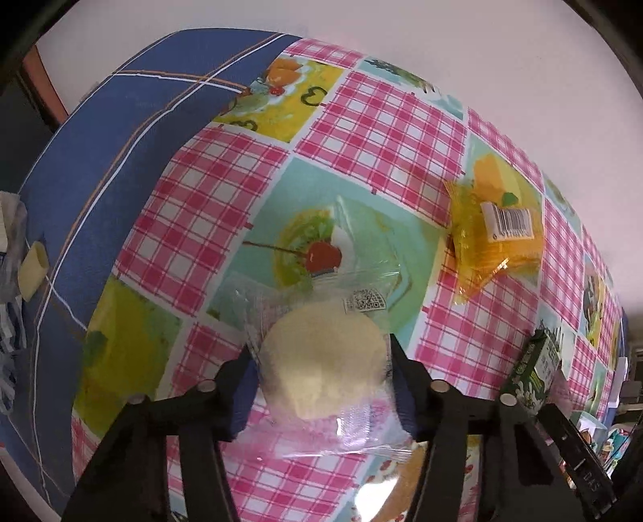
Which one's further back, the point at 459,96 or the point at 161,228? -> The point at 459,96
Measured from the camera, is the point at 269,81 farther than the point at 242,208? Return a boolean. -> True
Depth estimate for the point at 139,201, please. Spell it out. -> Thirteen centimetres
Along the viewing direction, how far away is the point at 189,146? Spell it out. -> Fourteen centimetres
